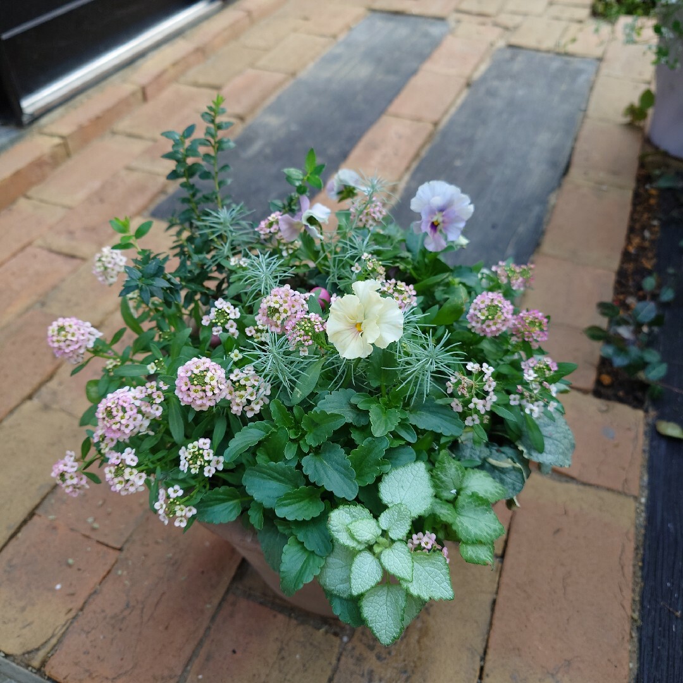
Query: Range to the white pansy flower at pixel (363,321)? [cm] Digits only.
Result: 66
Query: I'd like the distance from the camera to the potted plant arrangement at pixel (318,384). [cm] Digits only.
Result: 72
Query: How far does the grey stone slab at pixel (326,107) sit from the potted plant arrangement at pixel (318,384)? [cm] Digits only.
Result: 85
